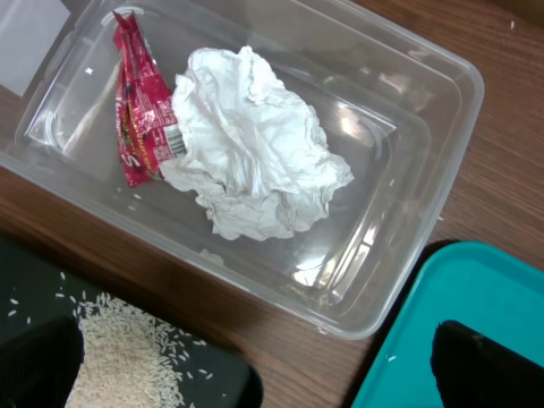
**Question:** Is it the case that the surface at (60, 328) is closer to the camera than the surface at (265, 35)? (yes/no)
**Answer:** Yes

**Question:** What's the range from the camera to the surface at (445, 206)? Use a full sentence.
**Answer:** From the lens, the surface at (445, 206) is about 332 mm away.

**Question:** Estimate the camera's range to the surface at (170, 28). Use a full sentence.
**Answer:** From where the picture was taken, the surface at (170, 28) is about 329 mm away.

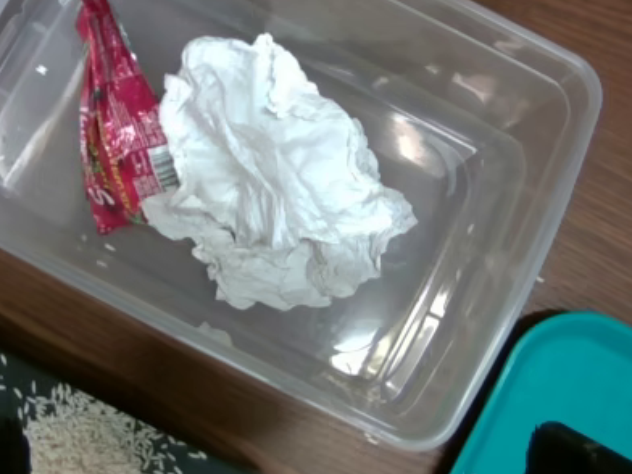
**Question:** Is it the case that the surface at (450, 458) is closer to the camera than the surface at (495, 55)? (yes/no)
**Answer:** No

**Question:** What's the range from the camera to the surface at (331, 153)? Use a full sentence.
**Answer:** From the lens, the surface at (331, 153) is about 306 mm away.

**Question:** Estimate the camera's range to the surface at (587, 363). Use a full sentence.
**Answer:** From where the picture was taken, the surface at (587, 363) is about 326 mm away.

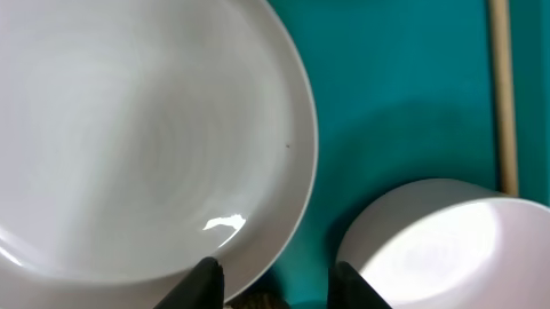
**Question:** Is it the case that the surface at (484, 262) is closer to the camera than the surface at (161, 21)? (yes/no)
**Answer:** No

**Question:** What's the range from the camera to the surface at (405, 302)? Use a full sentence.
**Answer:** From the lens, the surface at (405, 302) is about 224 mm away.

**Question:** Estimate the camera's range to the surface at (307, 66). Use a full sentence.
**Answer:** From where the picture was taken, the surface at (307, 66) is about 170 mm away.

